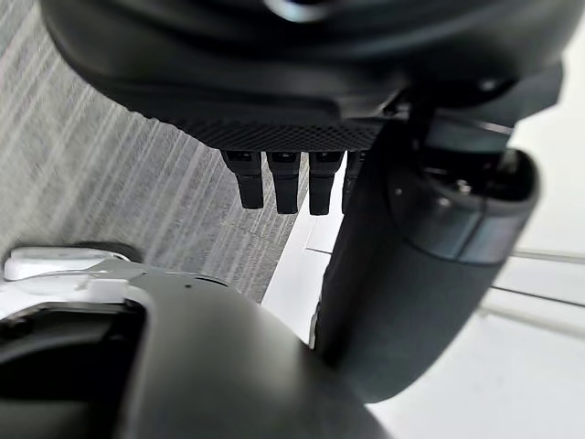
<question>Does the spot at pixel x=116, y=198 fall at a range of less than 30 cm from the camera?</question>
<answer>nope</answer>
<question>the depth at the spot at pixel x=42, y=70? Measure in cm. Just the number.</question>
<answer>44.5</answer>
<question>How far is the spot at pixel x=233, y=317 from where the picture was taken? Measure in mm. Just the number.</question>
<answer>69</answer>
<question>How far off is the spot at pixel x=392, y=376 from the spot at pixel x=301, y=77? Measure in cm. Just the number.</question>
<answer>6.6</answer>
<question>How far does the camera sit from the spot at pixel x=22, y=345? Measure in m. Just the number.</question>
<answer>0.063</answer>
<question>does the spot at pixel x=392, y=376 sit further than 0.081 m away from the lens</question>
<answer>nope</answer>
